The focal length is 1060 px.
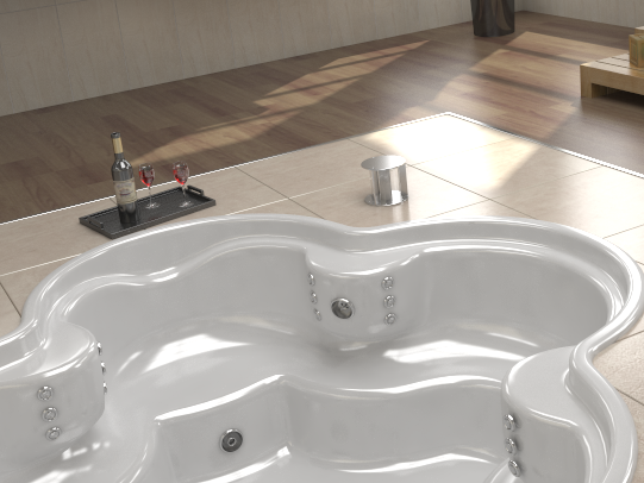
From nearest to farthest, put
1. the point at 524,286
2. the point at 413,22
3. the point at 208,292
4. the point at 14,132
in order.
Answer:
the point at 524,286 < the point at 208,292 < the point at 14,132 < the point at 413,22

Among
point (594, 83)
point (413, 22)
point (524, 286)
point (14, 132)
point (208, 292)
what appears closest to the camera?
point (524, 286)

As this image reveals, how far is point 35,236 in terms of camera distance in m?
3.61

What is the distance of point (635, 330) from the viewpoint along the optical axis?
252 cm

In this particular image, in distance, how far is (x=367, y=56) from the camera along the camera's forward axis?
576 cm

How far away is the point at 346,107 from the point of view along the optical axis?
4772mm

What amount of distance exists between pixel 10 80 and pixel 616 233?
3.38 metres

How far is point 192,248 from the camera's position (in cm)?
353

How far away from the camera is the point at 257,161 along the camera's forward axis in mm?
4140

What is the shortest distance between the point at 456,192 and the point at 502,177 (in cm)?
20

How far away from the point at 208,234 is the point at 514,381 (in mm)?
1387

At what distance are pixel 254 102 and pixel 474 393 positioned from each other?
7.55 feet

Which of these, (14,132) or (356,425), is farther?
(14,132)

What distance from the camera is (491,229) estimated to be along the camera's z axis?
10.6ft

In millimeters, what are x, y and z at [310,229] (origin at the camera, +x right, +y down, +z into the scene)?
(-37, -41, 3398)

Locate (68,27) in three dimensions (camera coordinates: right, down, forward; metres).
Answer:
(-1.28, -1.08, 5.35)

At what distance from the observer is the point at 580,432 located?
7.36 feet

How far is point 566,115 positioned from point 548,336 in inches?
54.4

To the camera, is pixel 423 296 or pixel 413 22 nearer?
pixel 423 296

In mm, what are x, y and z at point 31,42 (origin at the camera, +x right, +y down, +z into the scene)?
(-1450, -997, 5289)

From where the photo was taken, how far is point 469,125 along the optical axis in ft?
14.1

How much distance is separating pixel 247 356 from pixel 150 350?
0.31 meters
